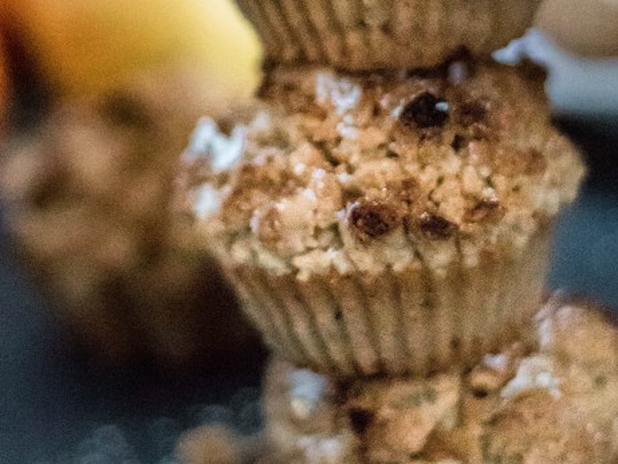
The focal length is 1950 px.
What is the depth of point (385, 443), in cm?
31.7
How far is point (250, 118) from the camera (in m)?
0.324
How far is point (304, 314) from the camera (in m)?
0.317
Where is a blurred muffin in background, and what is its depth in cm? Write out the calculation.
Location: (121, 225)
Opposite edges: (83, 99), (161, 362)
Size in the image = sqrt((161 - 83)^2 + (362 - 99)^2) = 274 px
True size ≈ 5.8 cm
Depth = focal length * true size / size in the image = 1950 * 5.8 / 274 = 41.3 cm
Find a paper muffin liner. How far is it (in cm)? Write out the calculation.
Location: (394, 310)
Opposite edges: (252, 321), (542, 297)
Size in the image = sqrt((542 - 252)^2 + (321 - 297)^2) = 291 px
True size ≈ 4.7 cm
Depth = focal length * true size / size in the image = 1950 * 4.7 / 291 = 31.5 cm
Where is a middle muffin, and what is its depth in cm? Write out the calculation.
Location: (386, 209)
Opposite edges: (181, 209), (575, 189)
Size in the image = sqrt((575 - 181)^2 + (209 - 189)^2) = 395 px
True size ≈ 6.3 cm
Depth = focal length * true size / size in the image = 1950 * 6.3 / 395 = 31.1 cm
